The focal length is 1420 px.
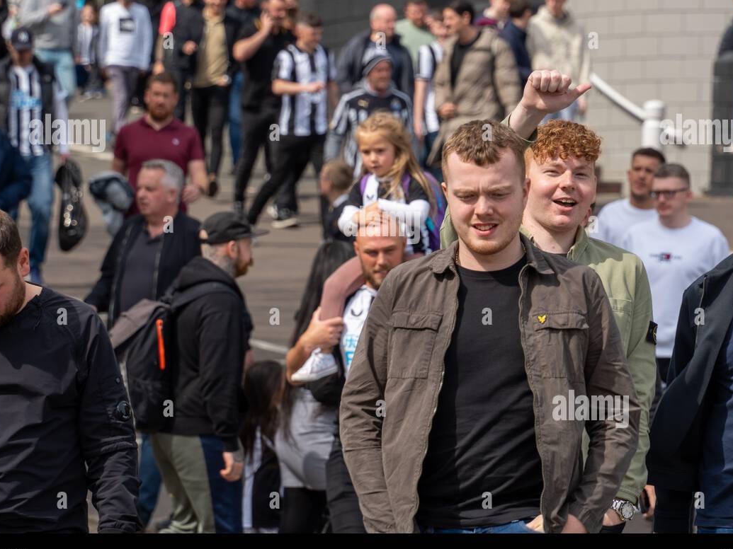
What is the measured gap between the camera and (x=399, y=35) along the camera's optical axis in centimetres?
1472

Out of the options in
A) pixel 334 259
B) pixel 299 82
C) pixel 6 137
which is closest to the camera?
pixel 334 259

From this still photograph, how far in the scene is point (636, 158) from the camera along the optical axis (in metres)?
8.83

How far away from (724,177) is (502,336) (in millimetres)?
14665

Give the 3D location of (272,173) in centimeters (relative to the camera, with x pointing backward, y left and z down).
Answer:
(-1441, 95, -102)

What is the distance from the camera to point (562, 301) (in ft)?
13.5

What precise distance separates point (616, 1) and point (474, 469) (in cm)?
1687

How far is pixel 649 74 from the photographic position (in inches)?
788

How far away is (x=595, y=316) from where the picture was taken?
4167mm

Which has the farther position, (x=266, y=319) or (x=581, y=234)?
(x=266, y=319)

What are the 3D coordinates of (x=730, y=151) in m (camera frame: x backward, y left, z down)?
(-17.93, -4.61, -1.56)

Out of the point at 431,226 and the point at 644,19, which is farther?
the point at 644,19

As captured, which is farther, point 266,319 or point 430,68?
point 430,68

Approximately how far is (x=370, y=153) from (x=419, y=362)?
3945 mm

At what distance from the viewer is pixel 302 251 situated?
13.9 metres

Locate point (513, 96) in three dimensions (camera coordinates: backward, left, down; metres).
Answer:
(-13.44, -1.40, -1.69)

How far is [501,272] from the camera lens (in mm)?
4188

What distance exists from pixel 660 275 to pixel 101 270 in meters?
3.23

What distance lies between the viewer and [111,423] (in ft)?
15.6

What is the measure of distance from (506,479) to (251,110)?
11459 mm

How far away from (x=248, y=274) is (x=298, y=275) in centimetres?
47

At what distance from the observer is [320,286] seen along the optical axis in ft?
23.0

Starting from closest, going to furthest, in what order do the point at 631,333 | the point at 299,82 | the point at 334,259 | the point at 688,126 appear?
1. the point at 631,333
2. the point at 334,259
3. the point at 299,82
4. the point at 688,126
